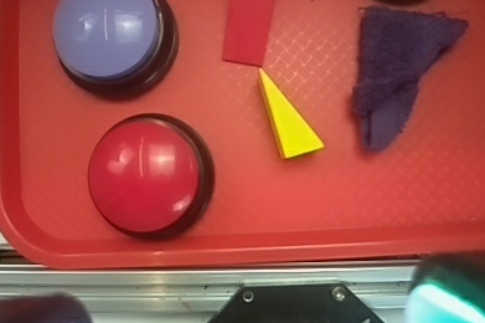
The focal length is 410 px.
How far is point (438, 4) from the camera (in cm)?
30.0
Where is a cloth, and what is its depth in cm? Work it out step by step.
Pixel: (397, 68)
Endpoints: (402, 129), (415, 12)
Size in pixels = √((415 - 402)² + (129 - 12)²) = 118 px
Actual size ≈ 8.5 cm
Depth = focal length × actual size / size in pixels = 410 × 8.5 / 118 = 29.5 cm
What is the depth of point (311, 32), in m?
0.30
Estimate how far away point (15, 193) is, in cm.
28.8
